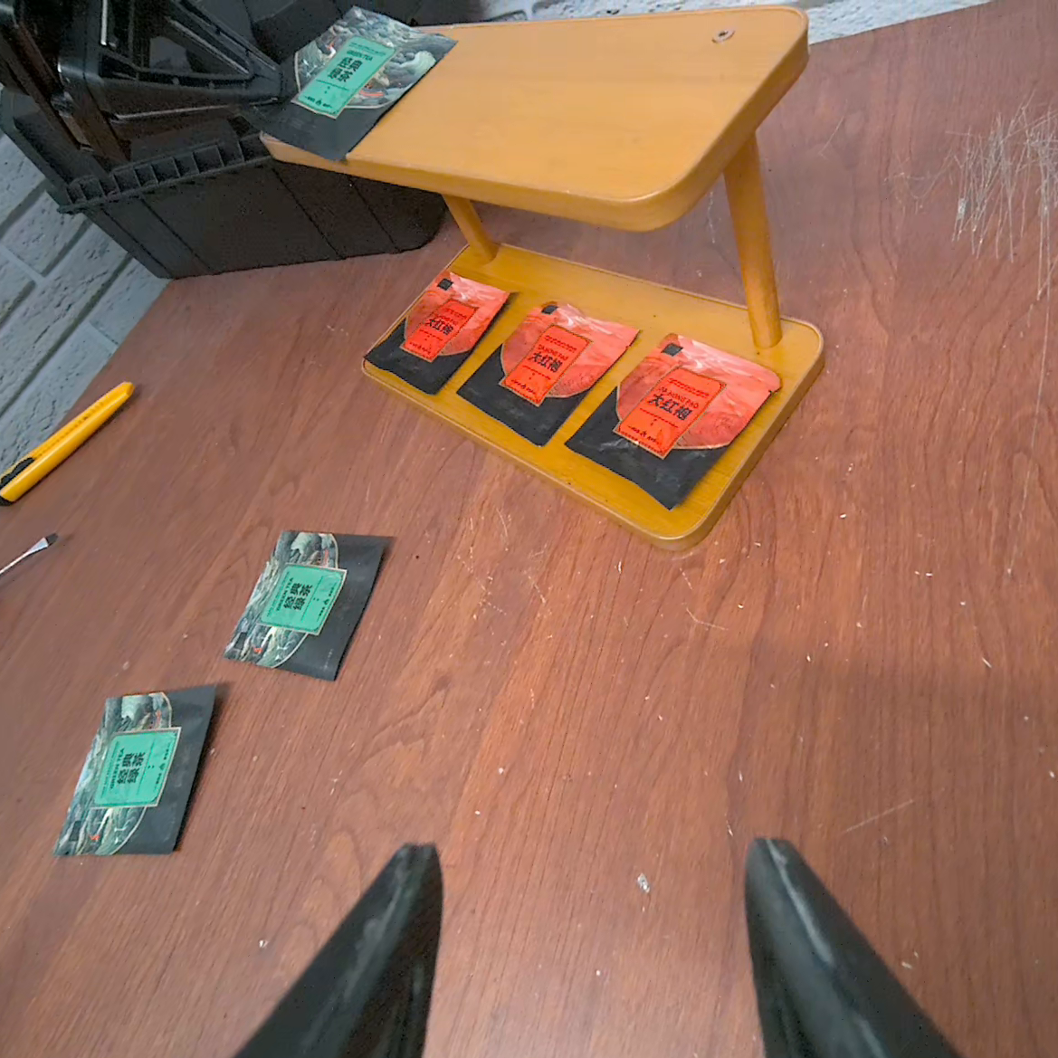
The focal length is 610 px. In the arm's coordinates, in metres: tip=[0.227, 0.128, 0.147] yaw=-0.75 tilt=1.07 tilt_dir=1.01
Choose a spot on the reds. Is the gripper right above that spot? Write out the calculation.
Reds: at (546, 363)
Where the gripper would land: (731, 924)
Offset right in the image ~ -0.077 m
Offset up in the image ~ 0.271 m
Image right, in the arm's axes = (cos(yaw), sin(yaw)) = (cos(-0.75), sin(-0.75)) = (0.732, -0.682)
Image up, in the arm's axes = (-sin(yaw), cos(yaw)) = (0.682, 0.732)
Move = offset right * image right + offset up * image up = -0.077 * (0.732, -0.682) + 0.271 * (0.682, 0.732) = (0.128, 0.251) m
New position = tip + move = (0.227, 0.128) + (0.128, 0.251) = (0.355, 0.379) m
Length of the move = sqrt(0.128**2 + 0.251**2) = 0.282 m
Lined up (within 0.02 m)? 0.282 >= 0.02, so no
